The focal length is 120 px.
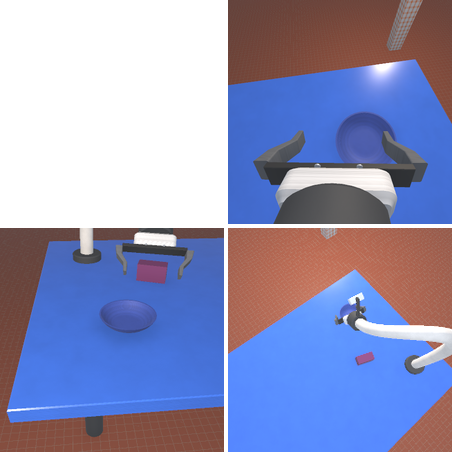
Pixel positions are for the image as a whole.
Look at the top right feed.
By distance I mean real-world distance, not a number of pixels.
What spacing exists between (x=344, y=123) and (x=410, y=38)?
209.1 cm

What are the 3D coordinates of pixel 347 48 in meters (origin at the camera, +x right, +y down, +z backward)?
(0.102, -0.874, -1.668)

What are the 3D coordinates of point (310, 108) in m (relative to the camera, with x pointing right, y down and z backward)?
(-0.070, -0.008, -0.292)

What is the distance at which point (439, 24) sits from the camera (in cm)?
180.9

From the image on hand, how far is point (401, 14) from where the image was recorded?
1235mm

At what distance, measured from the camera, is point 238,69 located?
5.245 ft

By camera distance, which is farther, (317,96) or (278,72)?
(278,72)

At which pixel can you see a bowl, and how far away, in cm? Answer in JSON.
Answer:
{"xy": [363, 139], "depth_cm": 25.2}

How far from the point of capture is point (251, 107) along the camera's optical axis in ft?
0.991

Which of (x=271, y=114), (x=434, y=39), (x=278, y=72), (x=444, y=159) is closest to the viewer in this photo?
(x=444, y=159)

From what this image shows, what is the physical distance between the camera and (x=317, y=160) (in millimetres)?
244

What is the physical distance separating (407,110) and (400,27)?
1.527 meters

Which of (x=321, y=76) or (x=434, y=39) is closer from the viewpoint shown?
(x=321, y=76)

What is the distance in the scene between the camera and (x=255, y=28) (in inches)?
75.64

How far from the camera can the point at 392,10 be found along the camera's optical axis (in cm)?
200.4

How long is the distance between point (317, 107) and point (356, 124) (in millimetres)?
101

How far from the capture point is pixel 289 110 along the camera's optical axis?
0.293 metres

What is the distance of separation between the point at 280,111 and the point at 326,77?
0.141m
